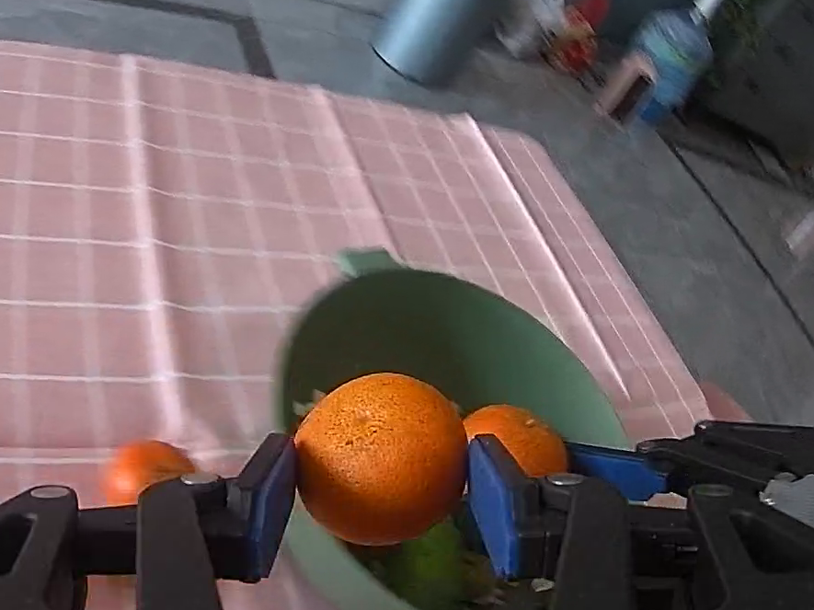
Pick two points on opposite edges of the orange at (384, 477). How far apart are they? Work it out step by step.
True size ≈ 3.8 cm
Endpoints: (371, 373), (394, 545)
Size in pixels = sqrt((394 - 371)^2 + (545 - 373)^2) = 174 px
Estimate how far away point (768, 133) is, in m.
2.855
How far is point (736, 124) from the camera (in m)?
2.790
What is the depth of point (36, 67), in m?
0.437
